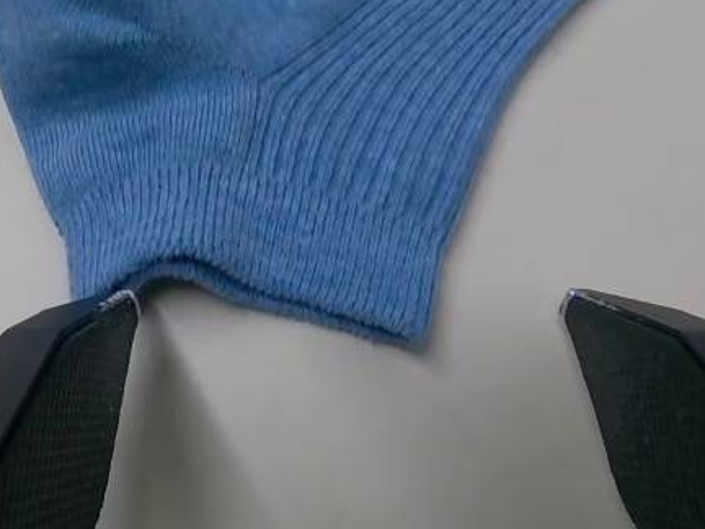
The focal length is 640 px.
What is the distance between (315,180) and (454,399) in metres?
0.044

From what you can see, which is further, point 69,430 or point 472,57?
point 472,57

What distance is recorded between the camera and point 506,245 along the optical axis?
0.117m

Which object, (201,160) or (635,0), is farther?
(635,0)

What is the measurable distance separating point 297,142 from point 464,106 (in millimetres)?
33

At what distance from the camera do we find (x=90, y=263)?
0.105 meters

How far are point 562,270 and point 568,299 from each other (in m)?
0.014

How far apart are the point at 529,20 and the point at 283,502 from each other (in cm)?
10.7

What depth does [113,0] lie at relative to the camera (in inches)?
4.28

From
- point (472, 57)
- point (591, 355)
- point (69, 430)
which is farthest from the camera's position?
point (472, 57)

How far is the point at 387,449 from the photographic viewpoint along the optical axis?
10.1 cm

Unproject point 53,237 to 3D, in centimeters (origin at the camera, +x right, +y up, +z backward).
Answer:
(-5.6, 0.5, -11.5)

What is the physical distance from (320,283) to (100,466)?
4.4 centimetres

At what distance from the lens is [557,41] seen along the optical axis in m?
0.140

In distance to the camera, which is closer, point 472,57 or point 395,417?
point 395,417

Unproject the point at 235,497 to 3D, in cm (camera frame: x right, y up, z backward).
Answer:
(-1.8, -3.6, -9.8)

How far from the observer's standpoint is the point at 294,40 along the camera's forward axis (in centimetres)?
12.7

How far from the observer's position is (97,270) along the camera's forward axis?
10.4cm

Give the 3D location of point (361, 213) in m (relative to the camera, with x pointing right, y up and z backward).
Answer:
(0.001, 0.009, -0.112)

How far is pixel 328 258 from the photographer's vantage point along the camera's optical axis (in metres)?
0.108

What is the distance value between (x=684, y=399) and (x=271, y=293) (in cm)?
6.1

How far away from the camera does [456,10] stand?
136 millimetres

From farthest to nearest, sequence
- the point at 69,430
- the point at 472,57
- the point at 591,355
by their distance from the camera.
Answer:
the point at 472,57, the point at 591,355, the point at 69,430
